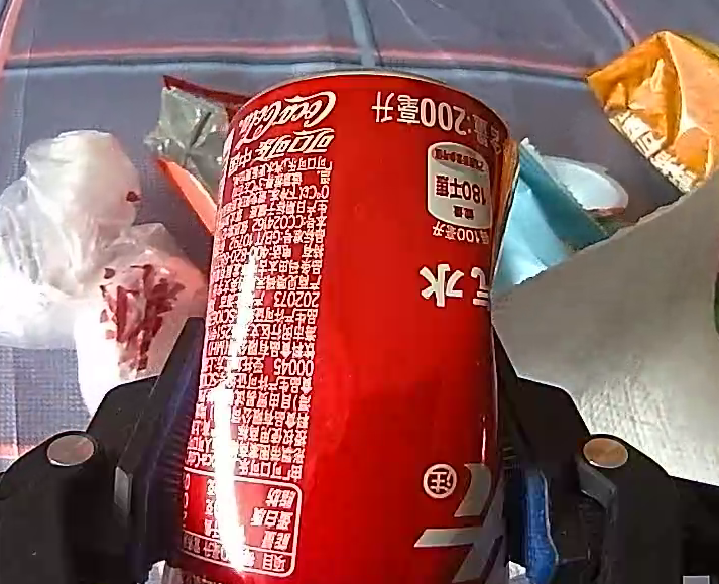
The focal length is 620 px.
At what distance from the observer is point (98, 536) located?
0.228ft

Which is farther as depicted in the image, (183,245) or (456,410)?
(183,245)

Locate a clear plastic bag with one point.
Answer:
(58,243)

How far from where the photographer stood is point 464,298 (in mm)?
87

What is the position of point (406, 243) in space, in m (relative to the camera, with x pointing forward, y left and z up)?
(0.084, -0.006, 0.007)

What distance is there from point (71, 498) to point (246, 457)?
24 millimetres

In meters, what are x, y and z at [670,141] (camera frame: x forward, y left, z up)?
(0.255, -0.144, 0.064)

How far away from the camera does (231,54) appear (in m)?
0.247

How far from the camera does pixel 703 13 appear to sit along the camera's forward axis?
355mm

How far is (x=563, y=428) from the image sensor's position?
8.7 centimetres

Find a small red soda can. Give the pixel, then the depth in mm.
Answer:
(352, 384), 79 mm

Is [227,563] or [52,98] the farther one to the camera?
[52,98]

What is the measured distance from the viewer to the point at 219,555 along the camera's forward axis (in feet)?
0.254

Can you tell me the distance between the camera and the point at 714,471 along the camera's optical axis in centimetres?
14.8

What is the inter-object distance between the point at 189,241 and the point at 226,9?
0.122 m

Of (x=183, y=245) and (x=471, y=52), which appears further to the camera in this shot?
(x=471, y=52)

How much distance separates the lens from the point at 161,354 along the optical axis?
6.17 inches

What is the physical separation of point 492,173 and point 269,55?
18.6cm
